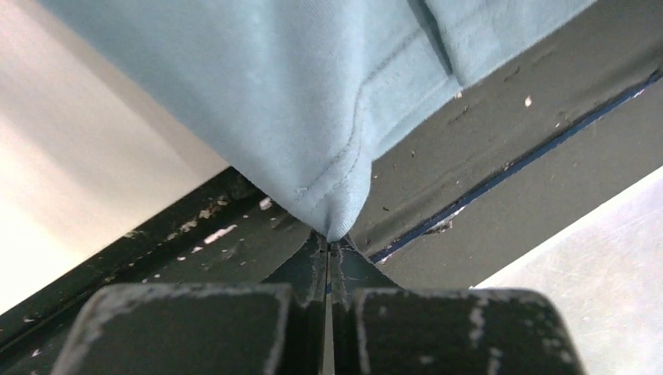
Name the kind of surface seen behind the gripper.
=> Worn, dark diagonal strips between pale surfaces
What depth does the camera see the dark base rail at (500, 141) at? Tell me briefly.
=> Around 162 millimetres.
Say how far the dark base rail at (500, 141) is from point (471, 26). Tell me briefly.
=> About 61 millimetres apart.
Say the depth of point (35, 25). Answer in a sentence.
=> The camera is 103 millimetres from point (35, 25).
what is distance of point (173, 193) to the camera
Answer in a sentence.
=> Its depth is about 135 millimetres.
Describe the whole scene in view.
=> A piece of light blue-grey fabric hangs down from the top of the view, with its lower tip at the dark gripper fingers. Behind it, worn dark rails or strips run diagonally across the view, with scuffs and pale chipped spots. Pale, plain surfaces lie on either side of them.
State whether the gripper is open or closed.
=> The gripper is closed, or very nearly so, with its fingertips together at the tip of the fabric.
